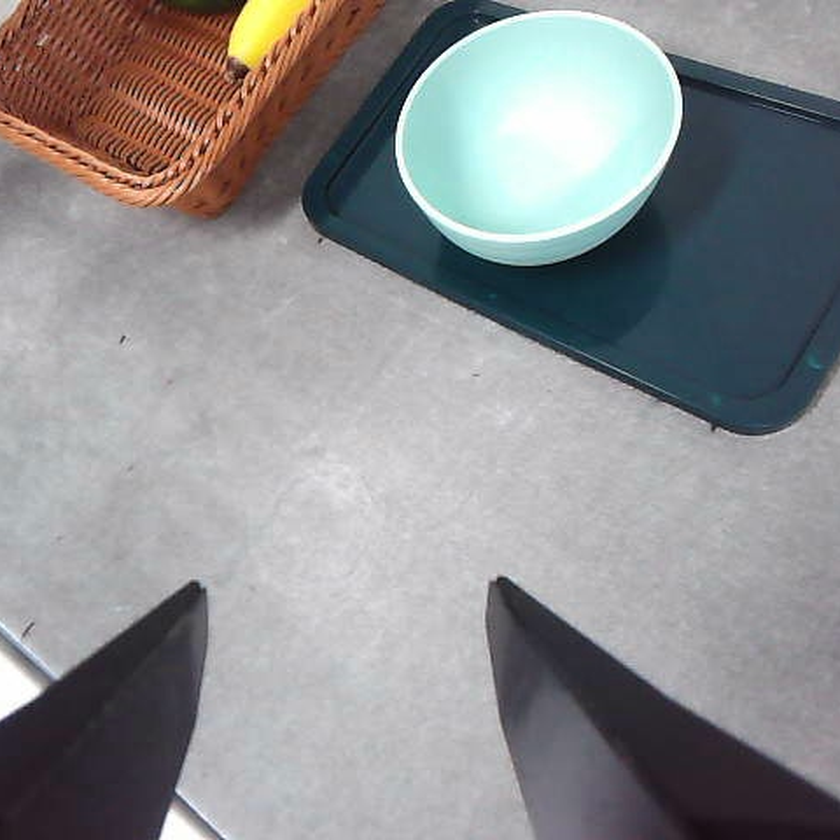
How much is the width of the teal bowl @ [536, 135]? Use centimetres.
Around 12.0 centimetres
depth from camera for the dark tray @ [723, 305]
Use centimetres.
Around 34.5 centimetres
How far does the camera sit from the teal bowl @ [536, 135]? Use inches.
Around 15.5 inches
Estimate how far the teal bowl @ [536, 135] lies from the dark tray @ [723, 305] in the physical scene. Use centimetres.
Around 12.4 centimetres
